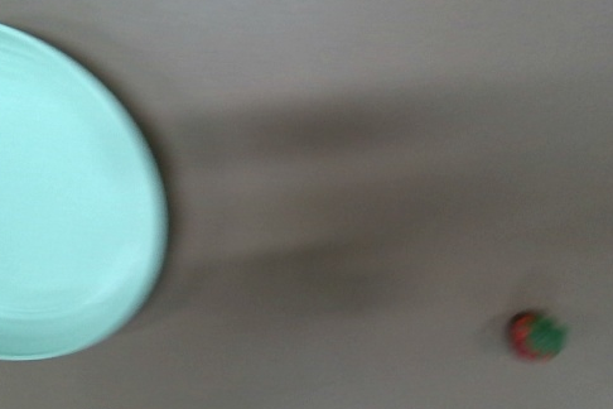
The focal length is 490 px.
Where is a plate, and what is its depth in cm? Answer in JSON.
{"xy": [6, 182], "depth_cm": 28.5}
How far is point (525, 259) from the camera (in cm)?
31.5
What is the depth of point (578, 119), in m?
0.282
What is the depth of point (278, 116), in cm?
27.9
